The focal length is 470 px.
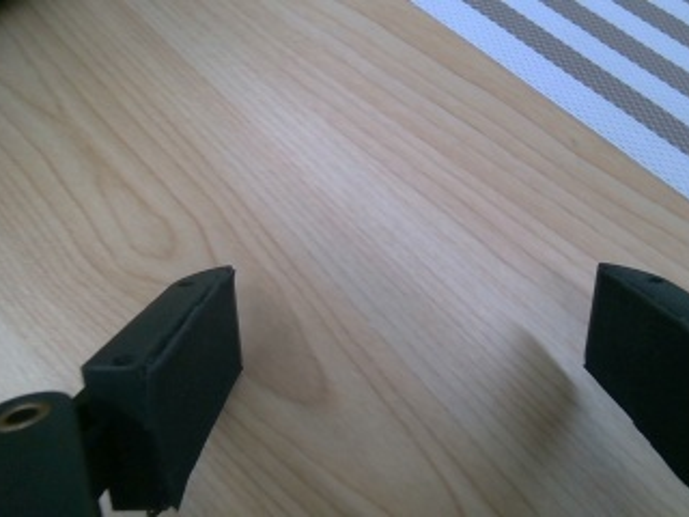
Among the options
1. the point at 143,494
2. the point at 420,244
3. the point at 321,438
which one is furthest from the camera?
the point at 420,244

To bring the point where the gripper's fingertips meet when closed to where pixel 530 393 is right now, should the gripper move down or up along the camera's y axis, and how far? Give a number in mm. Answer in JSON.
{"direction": "down", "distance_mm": 22}

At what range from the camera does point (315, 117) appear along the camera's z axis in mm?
134

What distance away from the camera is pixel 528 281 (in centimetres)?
11.4

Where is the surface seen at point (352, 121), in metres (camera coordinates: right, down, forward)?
(0.002, -0.039, 0.134)

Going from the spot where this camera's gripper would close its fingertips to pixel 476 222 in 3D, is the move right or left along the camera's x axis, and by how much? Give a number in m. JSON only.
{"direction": "right", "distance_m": 0.019}

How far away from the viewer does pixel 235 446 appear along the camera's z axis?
9.5cm

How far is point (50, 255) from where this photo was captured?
11.3cm

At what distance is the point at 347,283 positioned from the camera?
112mm

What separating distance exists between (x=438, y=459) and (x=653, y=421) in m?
0.042

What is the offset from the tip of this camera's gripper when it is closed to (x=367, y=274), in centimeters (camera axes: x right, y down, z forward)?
(-1.1, -0.5, 0.2)

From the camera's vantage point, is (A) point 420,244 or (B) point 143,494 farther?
(A) point 420,244

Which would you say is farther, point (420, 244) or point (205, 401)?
point (420, 244)

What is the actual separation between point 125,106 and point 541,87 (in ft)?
0.406

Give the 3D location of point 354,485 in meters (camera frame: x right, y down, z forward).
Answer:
(0.002, 0.045, 0.093)

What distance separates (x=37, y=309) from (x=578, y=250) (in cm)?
13.0

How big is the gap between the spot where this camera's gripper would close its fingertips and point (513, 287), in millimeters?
26

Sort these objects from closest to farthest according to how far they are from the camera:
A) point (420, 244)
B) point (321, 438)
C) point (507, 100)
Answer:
1. point (321, 438)
2. point (420, 244)
3. point (507, 100)

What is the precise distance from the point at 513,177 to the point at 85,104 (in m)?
0.120

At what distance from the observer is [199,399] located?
72mm

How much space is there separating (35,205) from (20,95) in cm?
3.7

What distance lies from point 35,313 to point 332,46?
11.0 cm

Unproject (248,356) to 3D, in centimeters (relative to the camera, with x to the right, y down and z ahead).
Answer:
(-2.1, 2.1, 10.4)

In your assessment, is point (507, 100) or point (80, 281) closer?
point (80, 281)

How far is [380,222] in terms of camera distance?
120mm

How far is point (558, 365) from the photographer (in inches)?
4.14

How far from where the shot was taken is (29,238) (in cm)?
11.4
